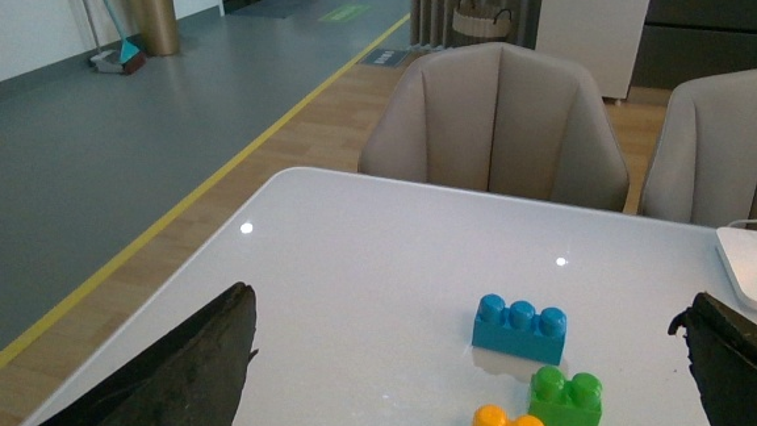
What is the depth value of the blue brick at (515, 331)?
Roughly 545 mm from the viewpoint.
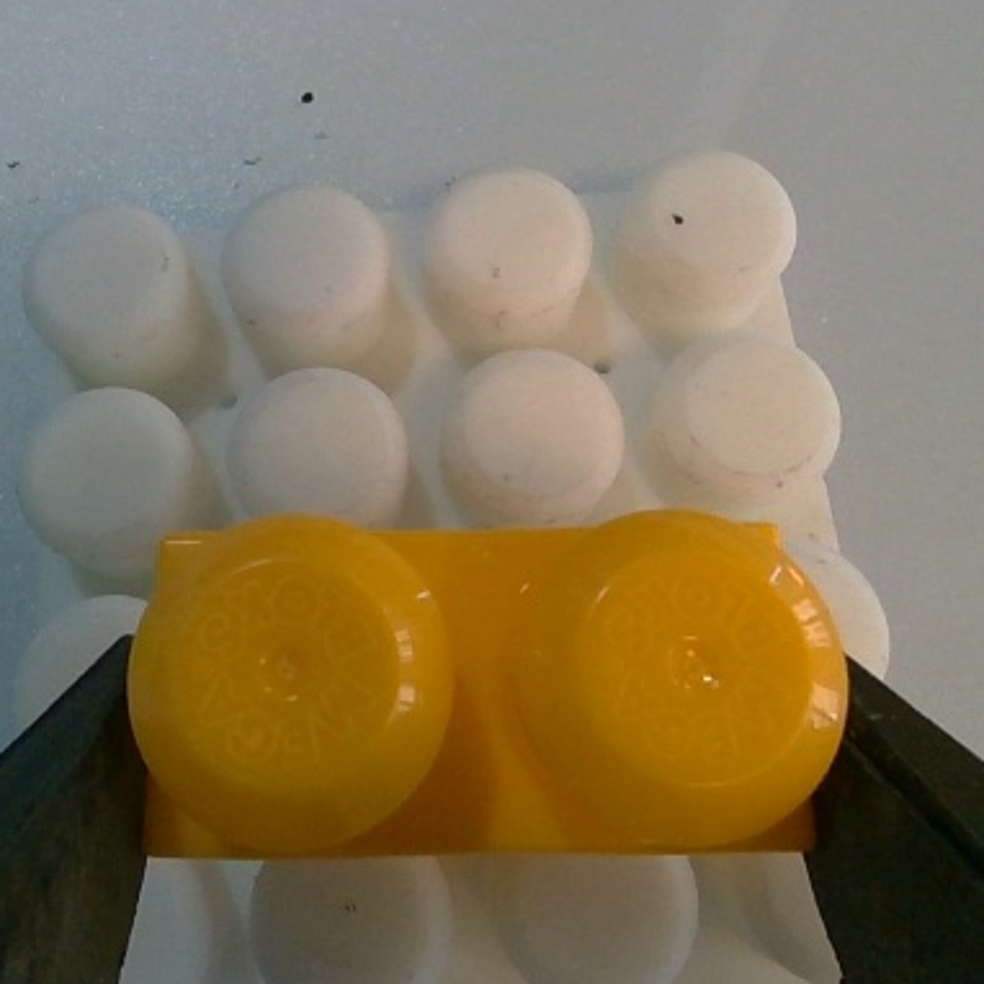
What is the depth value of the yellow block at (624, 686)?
Roughly 78 mm from the viewpoint.
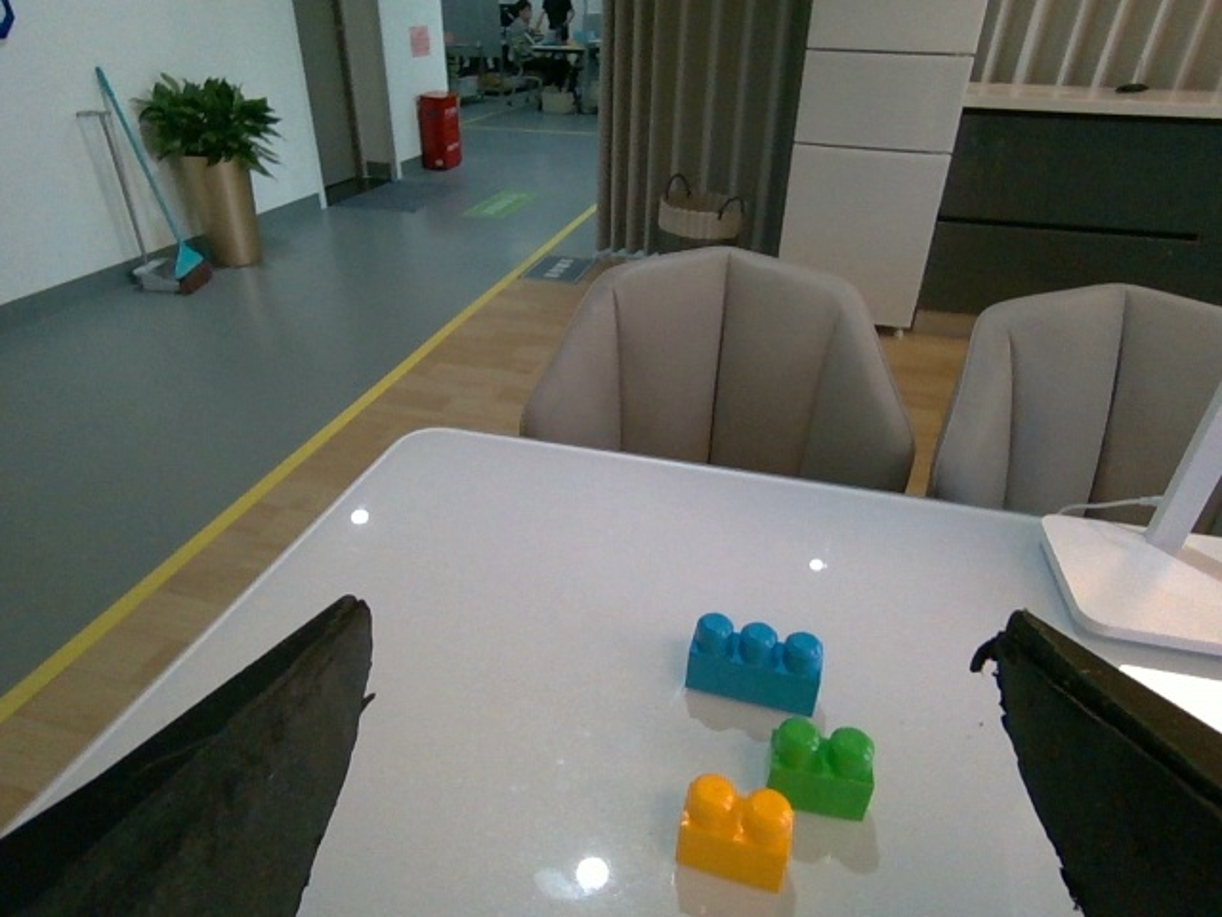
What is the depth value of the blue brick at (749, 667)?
Roughly 545 mm from the viewpoint.
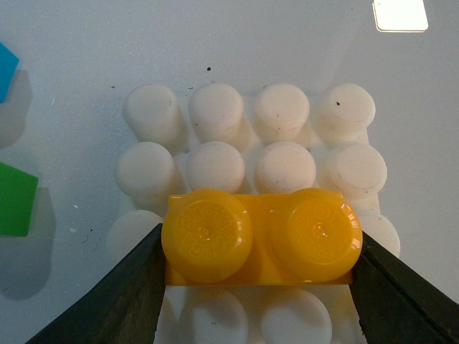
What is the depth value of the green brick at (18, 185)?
Roughly 131 mm from the viewpoint.
